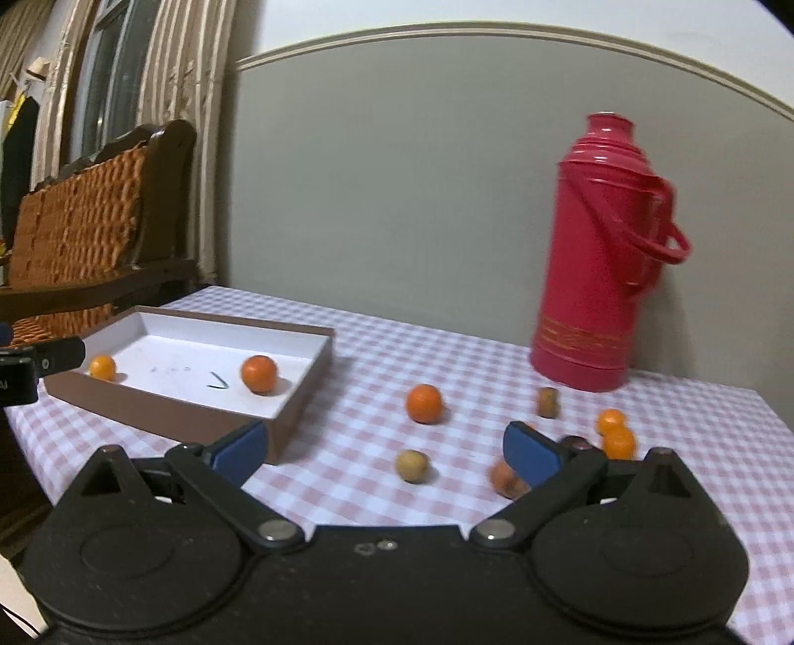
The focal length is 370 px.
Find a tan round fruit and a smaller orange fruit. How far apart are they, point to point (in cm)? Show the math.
Tan round fruit: pixel (412, 465), depth ~ 26.8 cm
Smaller orange fruit: pixel (103, 367), depth ~ 33.4 cm
Offset in the image plane ~ 35.5 cm
Depth offset = 33.4 - 26.8 = 6.6 cm
Distance = sqrt(offset in the image plane**2 + depth offset**2) = sqrt(35.5**2 + 6.6**2) = 36.1 cm
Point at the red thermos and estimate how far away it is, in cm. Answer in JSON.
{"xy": [603, 258], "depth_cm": 38.6}
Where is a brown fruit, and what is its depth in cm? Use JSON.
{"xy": [547, 402], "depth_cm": 36.8}
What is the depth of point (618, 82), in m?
0.413
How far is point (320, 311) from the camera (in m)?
0.666
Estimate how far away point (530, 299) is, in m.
0.588
